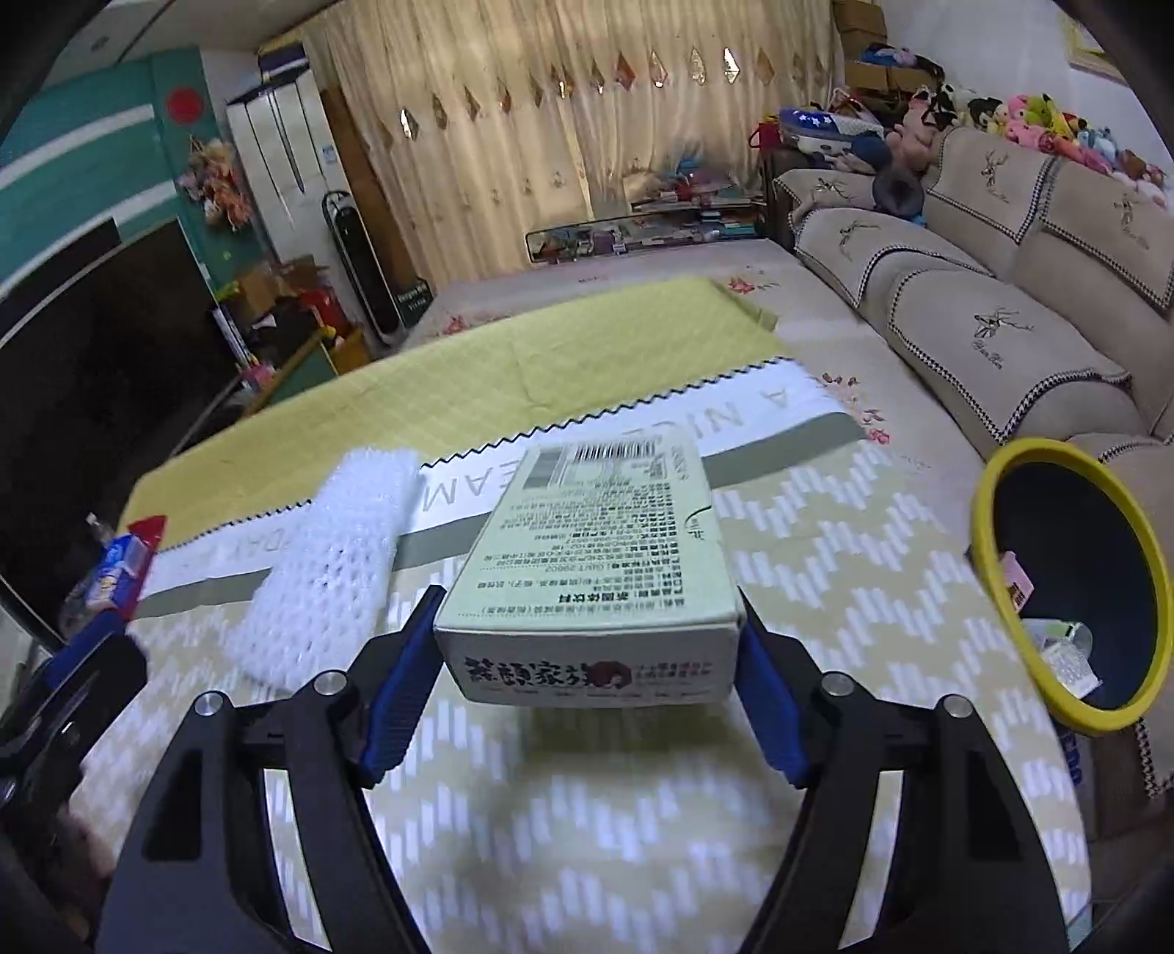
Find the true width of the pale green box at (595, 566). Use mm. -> Something like 70 mm.
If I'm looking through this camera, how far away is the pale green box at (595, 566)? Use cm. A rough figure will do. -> It's 11 cm away.
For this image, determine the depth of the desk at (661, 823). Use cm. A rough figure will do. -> Close to 11 cm.
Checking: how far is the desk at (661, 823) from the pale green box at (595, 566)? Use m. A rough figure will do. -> About 0.09 m.
